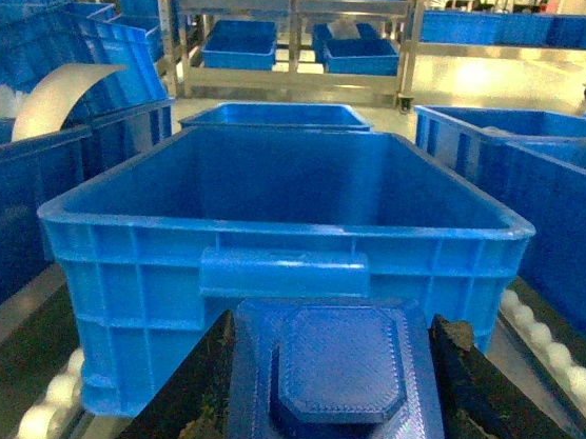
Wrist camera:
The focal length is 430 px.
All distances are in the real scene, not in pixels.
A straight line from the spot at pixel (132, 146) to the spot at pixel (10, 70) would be 9.0 in long.
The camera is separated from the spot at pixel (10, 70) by 25.8 in.
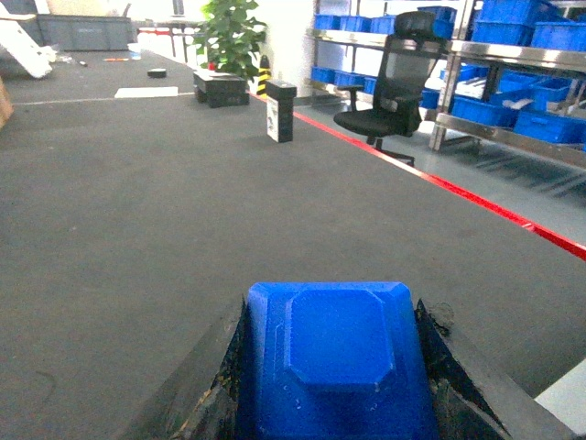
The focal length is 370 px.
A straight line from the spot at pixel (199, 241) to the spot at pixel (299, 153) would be 16.3 in long.
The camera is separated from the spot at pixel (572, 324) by 16.3 in.
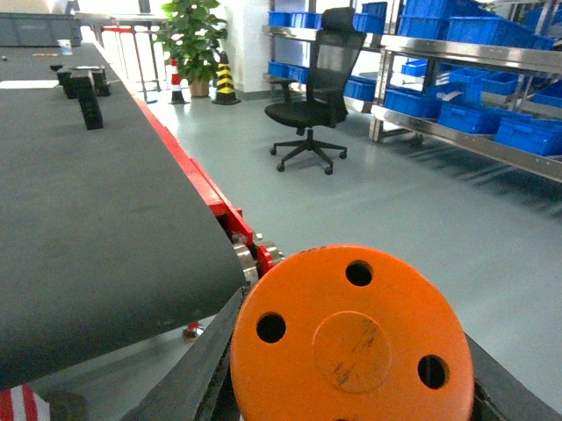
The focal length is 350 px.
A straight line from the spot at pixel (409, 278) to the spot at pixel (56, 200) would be 26.8 in long.
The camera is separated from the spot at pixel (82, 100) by 35.2 in.
